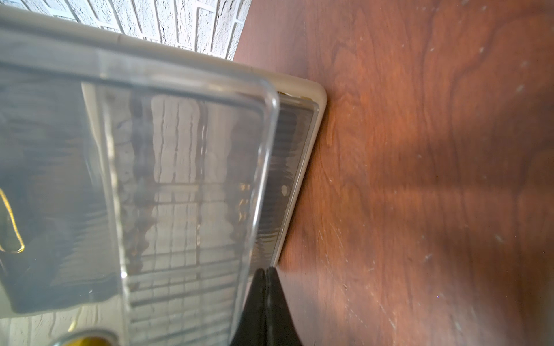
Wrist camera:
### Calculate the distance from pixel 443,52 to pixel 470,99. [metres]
Roughly 0.024 metres.

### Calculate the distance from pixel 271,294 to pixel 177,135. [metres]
Roughly 0.074 metres.

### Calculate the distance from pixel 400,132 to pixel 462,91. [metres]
Roughly 0.028 metres.

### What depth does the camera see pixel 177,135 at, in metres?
Roughly 0.087 metres.

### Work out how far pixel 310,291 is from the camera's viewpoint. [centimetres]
Roughly 17.2 centimetres.

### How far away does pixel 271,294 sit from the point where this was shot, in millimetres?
Roughly 75 millimetres.

